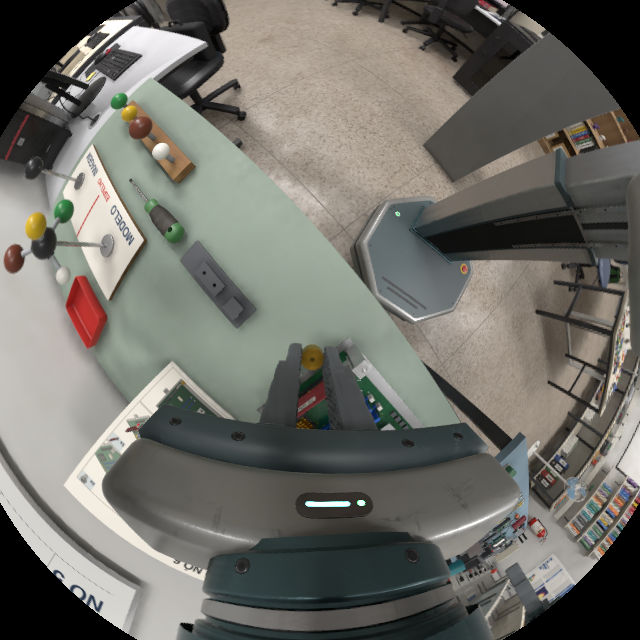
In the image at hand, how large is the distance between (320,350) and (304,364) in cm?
1.9

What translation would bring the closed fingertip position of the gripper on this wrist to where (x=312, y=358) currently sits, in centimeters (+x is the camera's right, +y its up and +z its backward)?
(0.0, -0.2, 0.0)

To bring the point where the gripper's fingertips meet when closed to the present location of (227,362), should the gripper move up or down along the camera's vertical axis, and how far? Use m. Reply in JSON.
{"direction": "down", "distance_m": 0.034}

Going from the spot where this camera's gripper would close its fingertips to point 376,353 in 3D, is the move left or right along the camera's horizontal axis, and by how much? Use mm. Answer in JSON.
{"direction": "right", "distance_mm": 96}

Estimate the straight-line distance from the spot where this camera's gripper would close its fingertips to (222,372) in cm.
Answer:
20.7

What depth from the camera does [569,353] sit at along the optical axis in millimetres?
1332

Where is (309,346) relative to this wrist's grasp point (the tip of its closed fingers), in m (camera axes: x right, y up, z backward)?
(-0.002, 0.010, 0.004)

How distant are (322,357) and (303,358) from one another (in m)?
0.017

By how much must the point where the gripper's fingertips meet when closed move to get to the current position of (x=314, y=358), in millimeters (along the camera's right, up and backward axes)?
(2, -1, 3)

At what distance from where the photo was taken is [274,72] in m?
0.783

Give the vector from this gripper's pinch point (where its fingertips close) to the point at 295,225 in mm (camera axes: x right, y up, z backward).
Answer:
(-27, 168, -89)

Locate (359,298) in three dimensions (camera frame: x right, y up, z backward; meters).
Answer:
(0.058, 0.031, -0.321)

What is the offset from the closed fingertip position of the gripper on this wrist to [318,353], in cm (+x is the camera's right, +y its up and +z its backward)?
(0.6, 0.4, 0.9)

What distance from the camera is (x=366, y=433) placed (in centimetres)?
7.2

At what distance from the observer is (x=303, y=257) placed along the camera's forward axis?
305 mm

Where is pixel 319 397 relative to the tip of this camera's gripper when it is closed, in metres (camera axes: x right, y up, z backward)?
(0.007, -0.070, -0.080)

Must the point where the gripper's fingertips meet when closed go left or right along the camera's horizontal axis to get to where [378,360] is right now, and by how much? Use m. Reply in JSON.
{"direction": "right", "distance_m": 0.101}

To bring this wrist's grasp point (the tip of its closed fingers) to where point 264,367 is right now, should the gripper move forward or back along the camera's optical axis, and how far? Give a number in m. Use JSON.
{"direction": "forward", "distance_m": 0.131}

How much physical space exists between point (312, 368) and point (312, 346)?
20 millimetres

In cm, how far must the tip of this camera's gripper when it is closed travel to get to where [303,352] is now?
1.4
